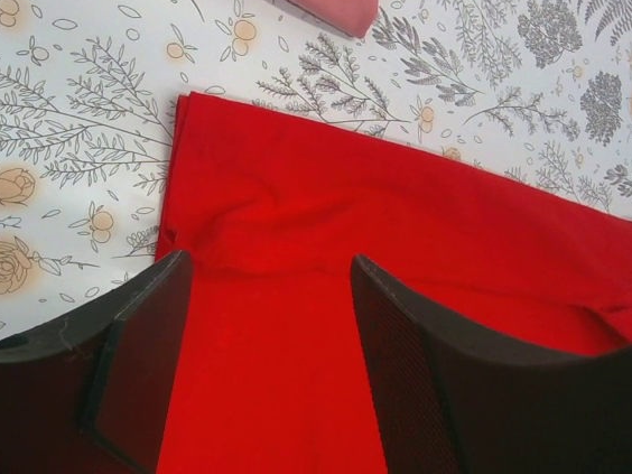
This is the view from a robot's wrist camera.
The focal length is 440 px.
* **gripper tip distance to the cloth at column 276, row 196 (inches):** 4.3
